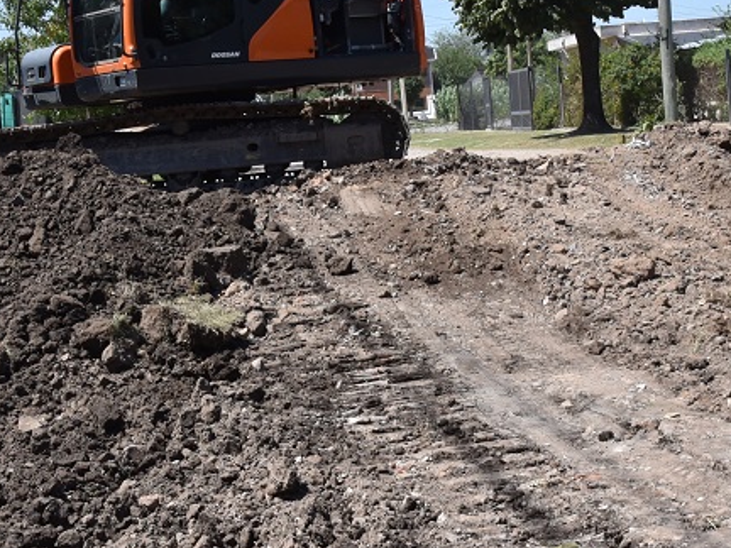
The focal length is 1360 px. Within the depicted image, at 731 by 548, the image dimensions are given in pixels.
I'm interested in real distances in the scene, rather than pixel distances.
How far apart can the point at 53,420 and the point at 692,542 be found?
10.2ft

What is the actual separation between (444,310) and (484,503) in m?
3.01

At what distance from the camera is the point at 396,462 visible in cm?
549

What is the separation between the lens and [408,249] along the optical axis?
9.07m

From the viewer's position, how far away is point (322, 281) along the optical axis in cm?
851

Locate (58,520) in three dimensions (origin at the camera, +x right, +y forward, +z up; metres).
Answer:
(-1.24, 5.44, -0.99)

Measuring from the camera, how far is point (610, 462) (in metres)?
5.41

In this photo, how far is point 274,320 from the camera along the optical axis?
24.9 feet

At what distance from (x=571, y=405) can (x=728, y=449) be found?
2.75 ft

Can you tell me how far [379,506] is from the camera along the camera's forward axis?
16.4 ft

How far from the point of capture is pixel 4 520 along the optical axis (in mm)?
5508

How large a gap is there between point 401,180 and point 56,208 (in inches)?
106

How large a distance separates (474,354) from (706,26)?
55579mm

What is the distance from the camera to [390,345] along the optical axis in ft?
23.5

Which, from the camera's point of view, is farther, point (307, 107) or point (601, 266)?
point (307, 107)

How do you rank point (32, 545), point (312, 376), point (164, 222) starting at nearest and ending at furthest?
point (32, 545) < point (312, 376) < point (164, 222)

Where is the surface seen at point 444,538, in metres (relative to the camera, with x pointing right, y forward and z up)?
(0.25, 4.71, -0.88)

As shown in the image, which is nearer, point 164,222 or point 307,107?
point 164,222

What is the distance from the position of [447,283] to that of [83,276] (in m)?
2.25

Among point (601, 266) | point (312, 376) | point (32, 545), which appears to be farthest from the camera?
point (601, 266)

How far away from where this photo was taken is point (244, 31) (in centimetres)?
1202

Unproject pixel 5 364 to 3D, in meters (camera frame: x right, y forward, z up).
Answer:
(-1.93, 7.16, -0.49)

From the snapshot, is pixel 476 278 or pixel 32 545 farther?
pixel 476 278
